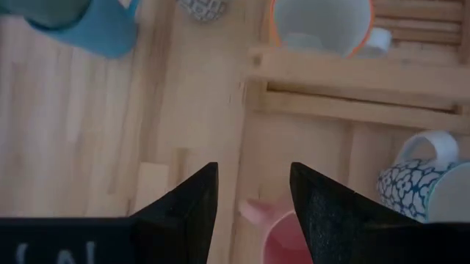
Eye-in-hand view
From the camera's spot, on which side of the handle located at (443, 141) should I tell someone to look for the blue mug located at (101, 33), left or right?
A: left
B: right
Answer: A: left
Sharing only one half of the picture, left or right, which half would mostly leave out the handle?
A: right
B: left
Answer: B: left
Which direction word would mislead someone about where the grey-patterned mug located at (420, 193) is relative to the blue mug located at (101, 33), right or left?
A: right
B: left
Answer: B: left
